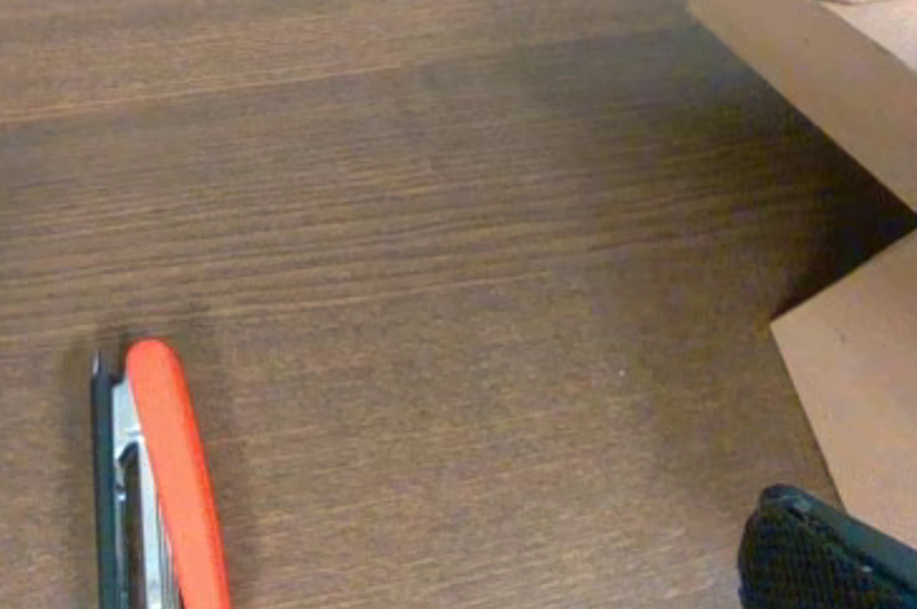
what sideways move puts the gripper in line with the stapler near column 144, row 429?
7.0 cm to the left.
What's the along-axis gap between the gripper tips and the stapler near column 144, row 429?
I'd say 15.2 cm.
